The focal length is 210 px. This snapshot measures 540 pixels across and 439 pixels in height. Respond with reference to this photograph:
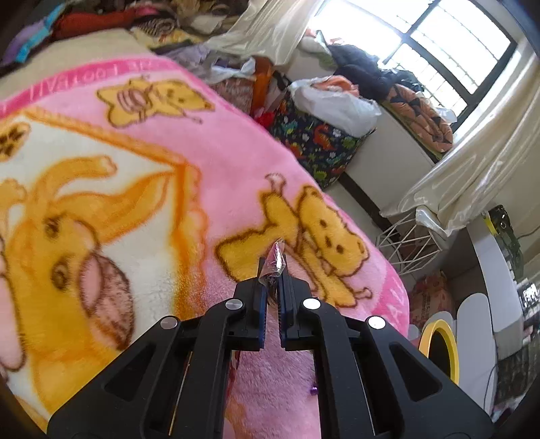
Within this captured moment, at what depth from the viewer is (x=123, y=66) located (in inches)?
11.84

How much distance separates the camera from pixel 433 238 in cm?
89.7

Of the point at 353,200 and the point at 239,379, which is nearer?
the point at 239,379

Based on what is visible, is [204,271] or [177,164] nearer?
[204,271]

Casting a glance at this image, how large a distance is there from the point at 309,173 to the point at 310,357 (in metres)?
1.040

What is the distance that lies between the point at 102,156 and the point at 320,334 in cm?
26.1

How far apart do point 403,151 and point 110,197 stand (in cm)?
145.0

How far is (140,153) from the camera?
0.675ft

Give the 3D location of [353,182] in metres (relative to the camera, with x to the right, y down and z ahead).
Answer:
(0.614, -0.235, 1.423)

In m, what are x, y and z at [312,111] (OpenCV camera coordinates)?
(0.198, -0.485, 0.879)

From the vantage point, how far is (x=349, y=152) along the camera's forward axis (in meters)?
1.007

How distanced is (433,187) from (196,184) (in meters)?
1.348

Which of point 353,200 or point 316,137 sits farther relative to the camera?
point 353,200

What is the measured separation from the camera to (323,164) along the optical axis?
1060mm

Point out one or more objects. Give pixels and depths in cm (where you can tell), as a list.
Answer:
- pink bear blanket [209, 158]: 25.3 cm
- bin [438, 344]
- white wire basket [408, 246]

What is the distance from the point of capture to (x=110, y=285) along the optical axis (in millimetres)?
114

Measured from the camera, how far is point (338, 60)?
107.0cm

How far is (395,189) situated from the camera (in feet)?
4.053
